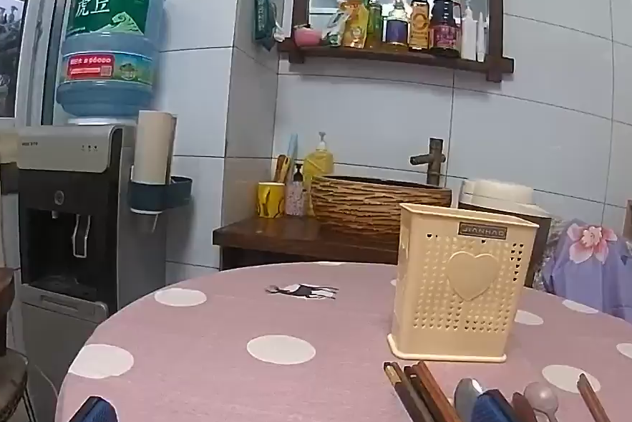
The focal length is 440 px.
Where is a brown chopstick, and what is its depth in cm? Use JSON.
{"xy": [406, 390], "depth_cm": 37.1}
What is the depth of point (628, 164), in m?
1.172
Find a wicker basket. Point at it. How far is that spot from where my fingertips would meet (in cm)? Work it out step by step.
Where the fingertips would meet: pixel (293, 386), depth ≈ 13.1 cm
Wicker basket: pixel (350, 203), depth ≈ 103.6 cm
Ahead = object depth - fingertip depth = 103.6 - 13.1 = 90.5 cm
Right of the fingertips ≈ 13.5 cm
Down from the fingertips ≈ -19.8 cm
Straight-line distance = sqrt(ahead^2 + right^2 + down^2) = sqrt(90.5^2 + 13.5^2 + (-19.8)^2) = 93.6 cm
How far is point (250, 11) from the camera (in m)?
1.080
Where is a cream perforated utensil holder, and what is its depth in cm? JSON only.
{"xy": [462, 264], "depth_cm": 41.3}
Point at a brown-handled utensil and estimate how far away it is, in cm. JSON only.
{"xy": [592, 403], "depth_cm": 34.1}
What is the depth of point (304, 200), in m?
1.343
